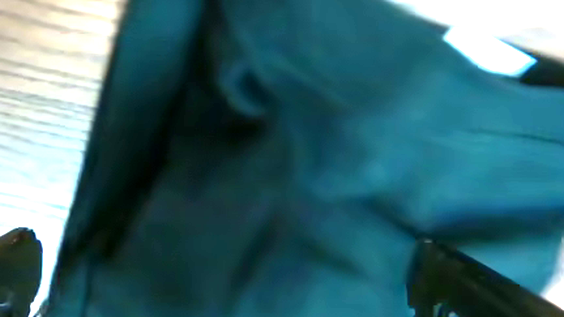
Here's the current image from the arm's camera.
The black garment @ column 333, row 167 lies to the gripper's right.
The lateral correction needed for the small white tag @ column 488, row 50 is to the right.
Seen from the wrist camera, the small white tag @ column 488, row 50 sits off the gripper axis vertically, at 1.5 centimeters up.
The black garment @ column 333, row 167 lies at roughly 18.4 centimeters from the camera.
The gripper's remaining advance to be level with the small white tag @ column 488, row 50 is 9.7 centimeters.
